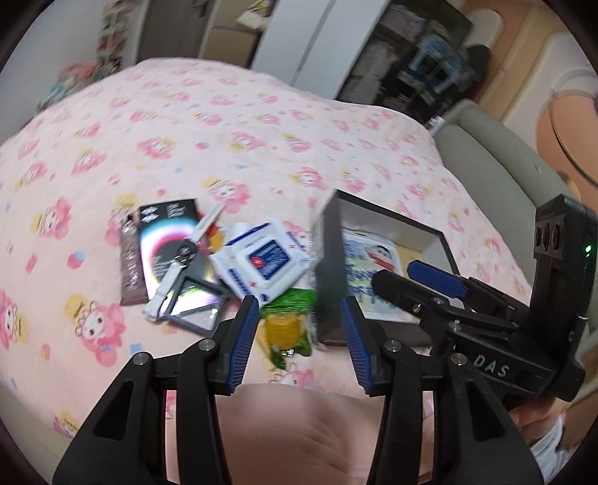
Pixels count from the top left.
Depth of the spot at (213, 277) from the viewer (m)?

0.301 m

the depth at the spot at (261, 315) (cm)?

28.7 cm

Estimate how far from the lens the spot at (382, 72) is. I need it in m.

1.468 m

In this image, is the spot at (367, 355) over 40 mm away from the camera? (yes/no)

yes

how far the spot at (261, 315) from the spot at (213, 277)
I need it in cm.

8.4 cm

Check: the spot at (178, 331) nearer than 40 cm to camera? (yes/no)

yes

